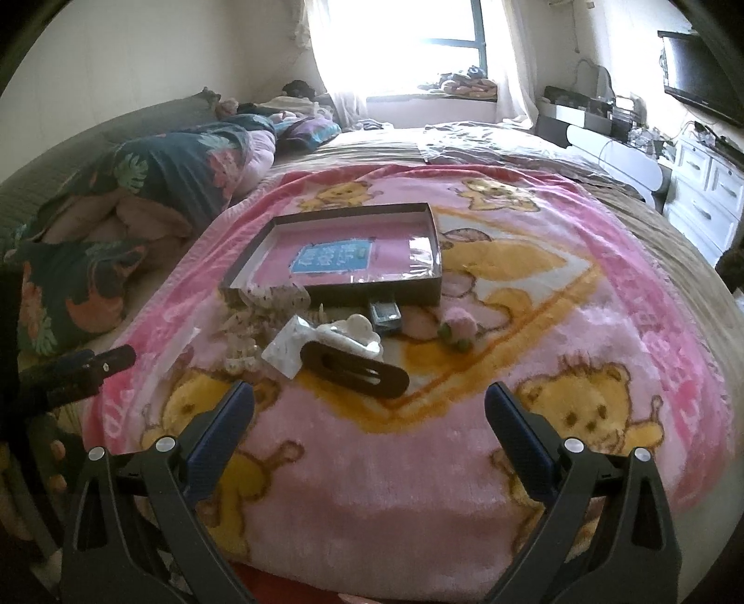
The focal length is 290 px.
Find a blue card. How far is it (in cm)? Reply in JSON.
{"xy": [339, 256], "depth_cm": 43.2}
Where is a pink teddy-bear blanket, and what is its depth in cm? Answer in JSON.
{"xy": [347, 491], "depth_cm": 18.3}
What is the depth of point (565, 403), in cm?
20.6
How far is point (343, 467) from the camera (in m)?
0.197
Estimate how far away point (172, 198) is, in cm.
48.0
